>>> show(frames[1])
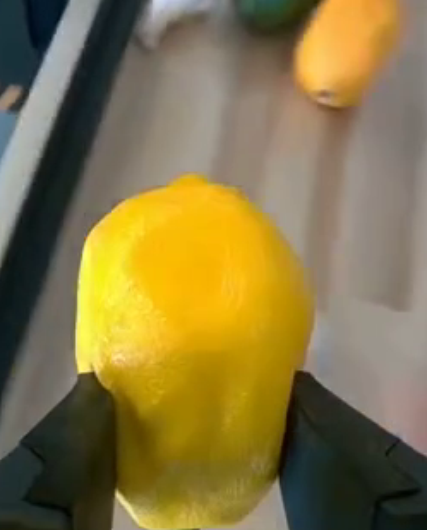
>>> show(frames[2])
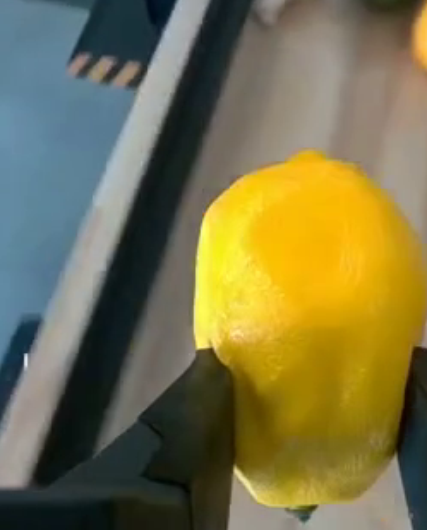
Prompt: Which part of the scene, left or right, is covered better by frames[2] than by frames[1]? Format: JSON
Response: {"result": "left"}

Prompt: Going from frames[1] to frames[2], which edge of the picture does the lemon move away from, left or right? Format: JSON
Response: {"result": "left"}

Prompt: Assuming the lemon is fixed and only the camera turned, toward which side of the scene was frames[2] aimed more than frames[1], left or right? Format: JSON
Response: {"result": "left"}

